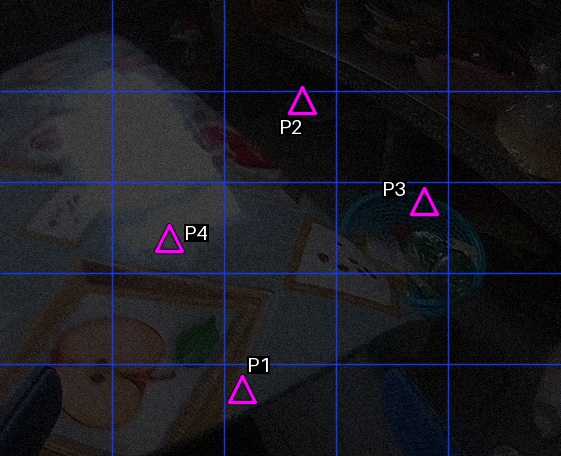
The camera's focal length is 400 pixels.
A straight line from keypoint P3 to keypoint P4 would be 56cm long.
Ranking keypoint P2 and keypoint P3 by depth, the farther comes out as keypoint P2.
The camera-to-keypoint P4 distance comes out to 24cm.
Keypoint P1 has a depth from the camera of 17cm.
